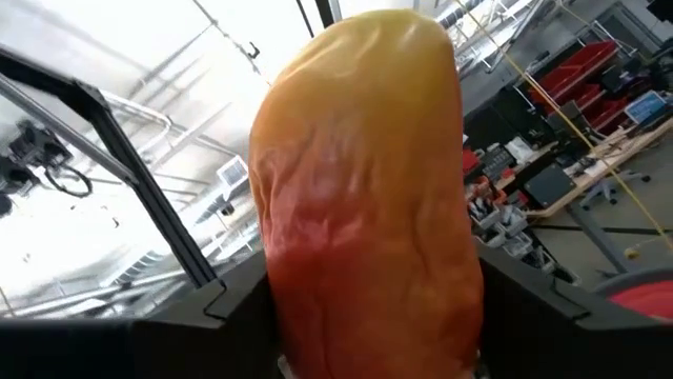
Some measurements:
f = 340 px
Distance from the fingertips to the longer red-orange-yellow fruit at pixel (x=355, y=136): 0.05 metres.
